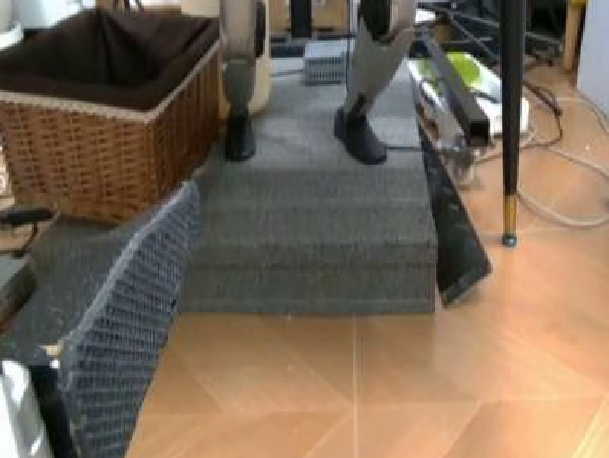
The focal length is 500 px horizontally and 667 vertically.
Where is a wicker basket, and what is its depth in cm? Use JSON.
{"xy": [86, 160], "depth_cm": 88.3}
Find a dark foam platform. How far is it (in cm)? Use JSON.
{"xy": [311, 232], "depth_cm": 89.3}
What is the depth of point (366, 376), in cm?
79.5
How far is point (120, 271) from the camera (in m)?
0.087
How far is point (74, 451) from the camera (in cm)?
7.5
